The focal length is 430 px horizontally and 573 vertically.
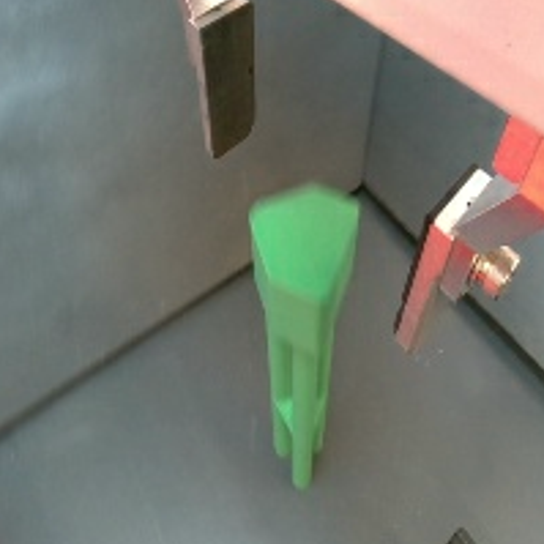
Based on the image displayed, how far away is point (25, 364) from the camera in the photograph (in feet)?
0.934

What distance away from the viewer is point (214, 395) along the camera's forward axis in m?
0.294

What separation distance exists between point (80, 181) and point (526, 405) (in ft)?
1.057

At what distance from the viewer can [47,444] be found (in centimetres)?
28.1

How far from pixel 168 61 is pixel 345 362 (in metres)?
0.207

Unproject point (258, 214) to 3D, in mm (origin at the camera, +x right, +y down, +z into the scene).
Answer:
(-5, -16, 165)

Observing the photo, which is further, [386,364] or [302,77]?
[302,77]

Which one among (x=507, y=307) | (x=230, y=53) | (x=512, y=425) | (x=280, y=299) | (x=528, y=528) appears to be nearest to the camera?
(x=230, y=53)

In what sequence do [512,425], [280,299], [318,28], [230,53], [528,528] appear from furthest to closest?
[318,28], [512,425], [528,528], [280,299], [230,53]

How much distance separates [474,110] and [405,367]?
154mm

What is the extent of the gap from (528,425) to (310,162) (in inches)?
8.60

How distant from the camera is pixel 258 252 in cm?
16.1

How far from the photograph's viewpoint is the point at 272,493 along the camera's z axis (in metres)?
0.258

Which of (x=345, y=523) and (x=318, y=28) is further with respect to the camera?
(x=318, y=28)

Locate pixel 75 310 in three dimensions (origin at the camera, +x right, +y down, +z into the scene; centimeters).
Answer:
(-13.5, 2.0, 29.6)

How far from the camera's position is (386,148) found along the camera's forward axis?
0.369m

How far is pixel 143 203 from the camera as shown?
12.27 inches

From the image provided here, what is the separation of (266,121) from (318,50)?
0.198 ft

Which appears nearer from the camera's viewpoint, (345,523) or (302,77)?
(345,523)

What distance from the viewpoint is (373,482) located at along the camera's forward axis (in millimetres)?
258

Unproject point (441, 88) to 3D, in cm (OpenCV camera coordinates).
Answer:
(13.2, -10.7, 33.4)

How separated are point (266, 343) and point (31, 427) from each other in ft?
0.542

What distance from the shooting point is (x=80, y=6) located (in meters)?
0.294
